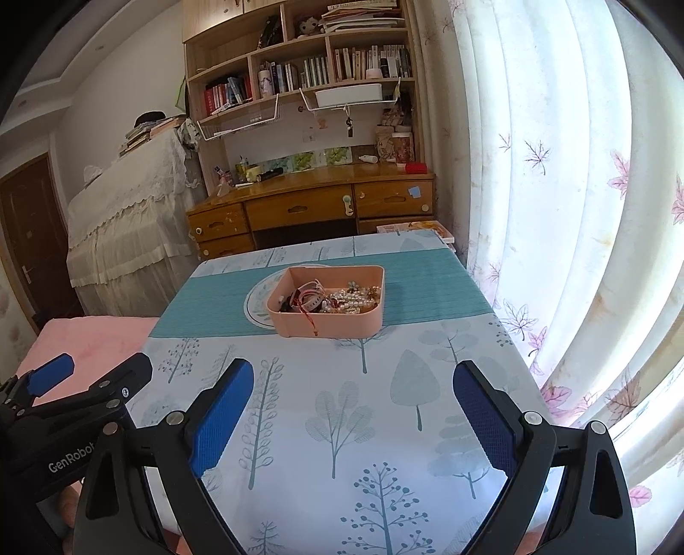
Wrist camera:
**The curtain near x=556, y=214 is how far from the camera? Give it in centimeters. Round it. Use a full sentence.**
In this image, the depth of the curtain near x=556, y=214 is roughly 41 centimeters.

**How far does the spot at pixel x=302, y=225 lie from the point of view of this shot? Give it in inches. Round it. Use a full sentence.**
From the lens, the spot at pixel x=302, y=225 is about 61 inches away.

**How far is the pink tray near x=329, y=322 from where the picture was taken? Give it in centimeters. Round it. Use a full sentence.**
In camera coordinates, the pink tray near x=329, y=322 has a depth of 45 centimeters.

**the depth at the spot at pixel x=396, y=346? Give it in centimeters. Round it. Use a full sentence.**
The camera is separated from the spot at pixel x=396, y=346 by 44 centimeters.

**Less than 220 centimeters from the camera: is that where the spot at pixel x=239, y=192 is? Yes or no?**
Yes.

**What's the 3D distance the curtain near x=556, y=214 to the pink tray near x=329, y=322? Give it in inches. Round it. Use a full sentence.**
Between the curtain near x=556, y=214 and the pink tray near x=329, y=322, the distance is 20 inches.

